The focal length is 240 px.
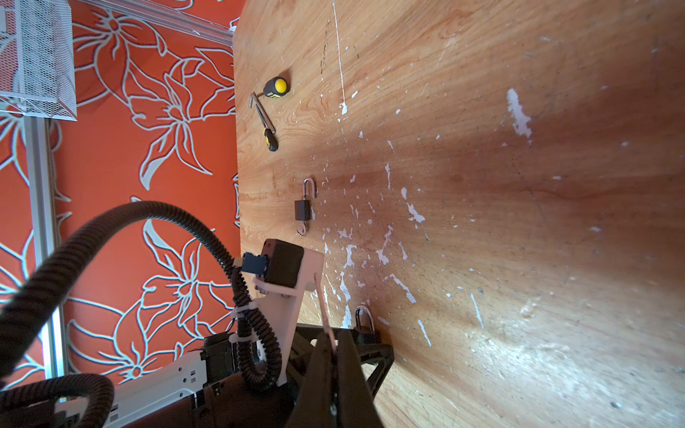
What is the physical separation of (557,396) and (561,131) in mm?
130

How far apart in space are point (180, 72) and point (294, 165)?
58.3 cm

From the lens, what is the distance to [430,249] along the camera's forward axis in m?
0.187

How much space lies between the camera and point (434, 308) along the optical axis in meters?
0.186

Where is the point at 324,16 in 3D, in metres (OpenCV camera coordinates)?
(-0.013, -0.223, 0.300)

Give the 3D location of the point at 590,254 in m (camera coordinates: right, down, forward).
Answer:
(0.122, 0.021, 0.114)

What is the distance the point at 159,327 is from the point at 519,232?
2.880ft

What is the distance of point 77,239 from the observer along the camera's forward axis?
7.9 cm

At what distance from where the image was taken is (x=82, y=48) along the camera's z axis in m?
0.590

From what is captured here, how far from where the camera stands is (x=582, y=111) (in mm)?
115

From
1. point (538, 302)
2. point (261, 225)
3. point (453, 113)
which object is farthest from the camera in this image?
point (261, 225)

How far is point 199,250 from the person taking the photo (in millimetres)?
741

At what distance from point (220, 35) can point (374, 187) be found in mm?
794

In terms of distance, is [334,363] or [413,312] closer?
[334,363]

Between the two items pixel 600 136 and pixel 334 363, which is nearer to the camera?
pixel 334 363

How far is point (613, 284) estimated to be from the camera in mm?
109

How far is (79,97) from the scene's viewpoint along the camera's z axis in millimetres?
588

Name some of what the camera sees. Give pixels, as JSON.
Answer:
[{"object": "key", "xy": [324, 307]}]
